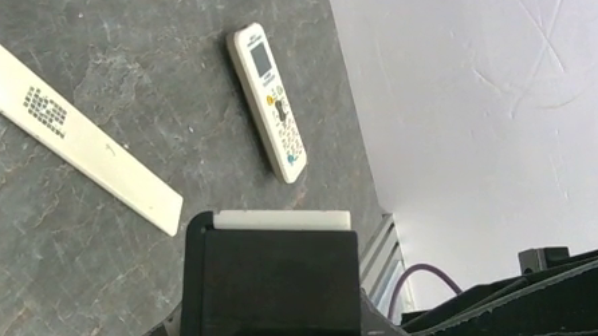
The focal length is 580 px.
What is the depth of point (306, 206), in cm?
56.6
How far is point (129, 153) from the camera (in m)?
0.335
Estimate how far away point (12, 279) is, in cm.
25.7
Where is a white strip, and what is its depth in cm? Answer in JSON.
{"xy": [8, 80], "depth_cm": 26.3}
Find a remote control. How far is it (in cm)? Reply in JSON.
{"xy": [248, 47], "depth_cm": 45.0}
